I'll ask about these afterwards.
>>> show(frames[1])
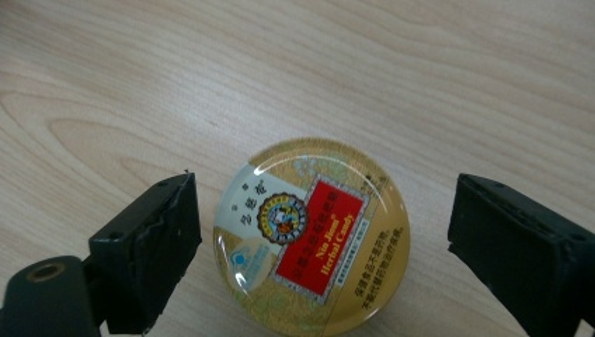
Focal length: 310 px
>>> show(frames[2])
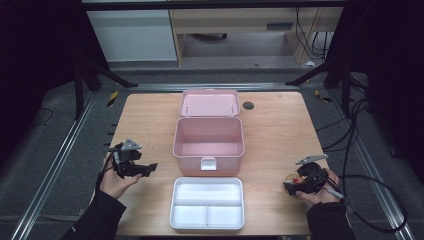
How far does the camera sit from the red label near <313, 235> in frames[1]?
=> Its depth is about 10.5 cm.
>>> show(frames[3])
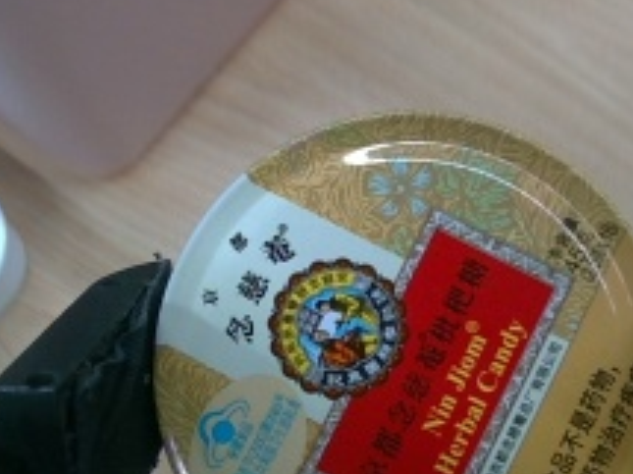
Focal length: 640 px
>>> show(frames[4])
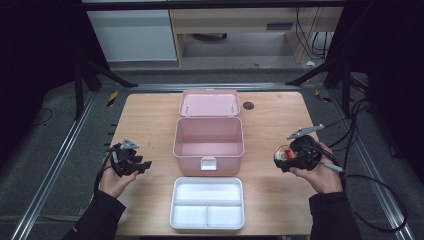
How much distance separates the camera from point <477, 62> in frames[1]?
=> Approximately 15.3 cm.
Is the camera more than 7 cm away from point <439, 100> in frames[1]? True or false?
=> true
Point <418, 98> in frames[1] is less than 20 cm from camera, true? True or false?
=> true
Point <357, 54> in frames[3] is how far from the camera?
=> 26.9 cm or so.
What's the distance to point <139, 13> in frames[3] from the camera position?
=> It's roughly 19.9 cm from the lens.
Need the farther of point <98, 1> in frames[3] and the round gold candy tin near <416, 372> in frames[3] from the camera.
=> Probably point <98, 1> in frames[3].
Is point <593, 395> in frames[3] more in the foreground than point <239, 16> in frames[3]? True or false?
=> true
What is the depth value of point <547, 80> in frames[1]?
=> The camera is 15.2 cm from point <547, 80> in frames[1].
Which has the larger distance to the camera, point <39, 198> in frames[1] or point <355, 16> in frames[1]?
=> Point <355, 16> in frames[1], by depth.
